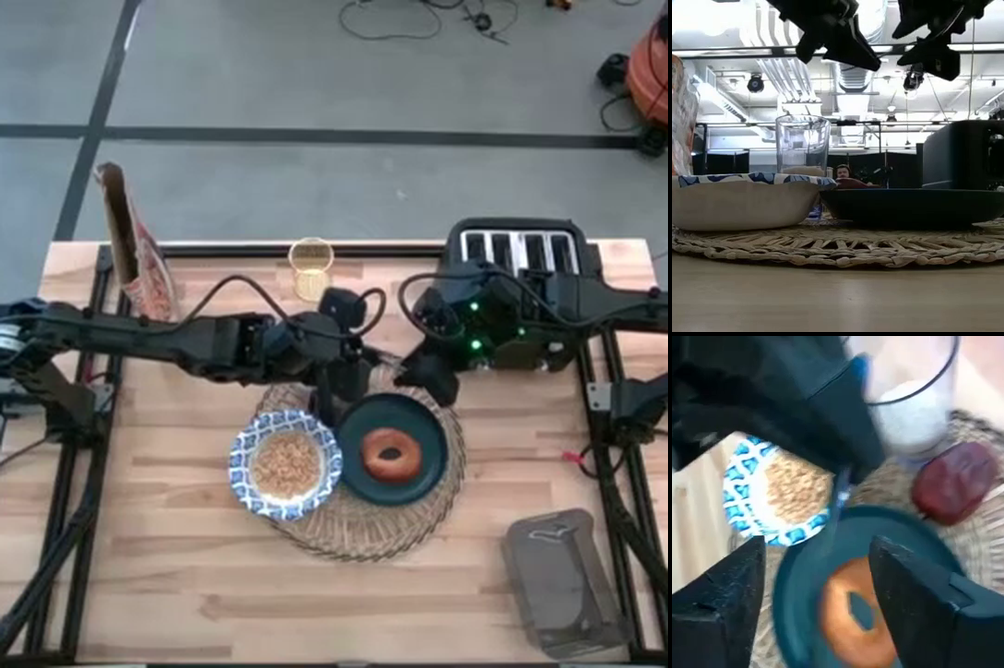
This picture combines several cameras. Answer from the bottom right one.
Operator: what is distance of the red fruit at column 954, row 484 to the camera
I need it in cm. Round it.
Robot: Close to 25 cm.
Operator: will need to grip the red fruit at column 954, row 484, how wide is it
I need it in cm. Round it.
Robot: Something like 5 cm.
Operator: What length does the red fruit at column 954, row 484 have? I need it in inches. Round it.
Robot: About 3 in.
